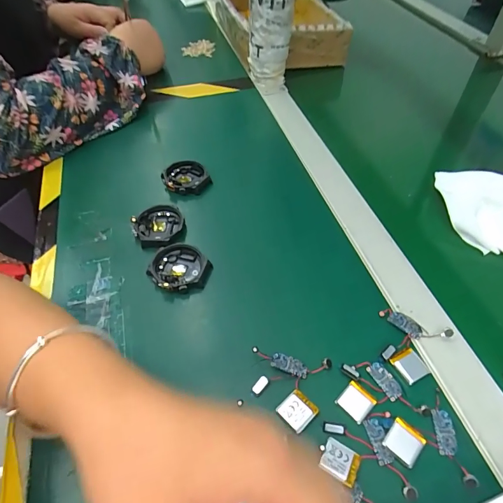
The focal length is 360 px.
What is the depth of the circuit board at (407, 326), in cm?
29.3
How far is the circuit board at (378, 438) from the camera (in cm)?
24.1
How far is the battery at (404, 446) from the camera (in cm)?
23.8
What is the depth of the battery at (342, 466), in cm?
23.0
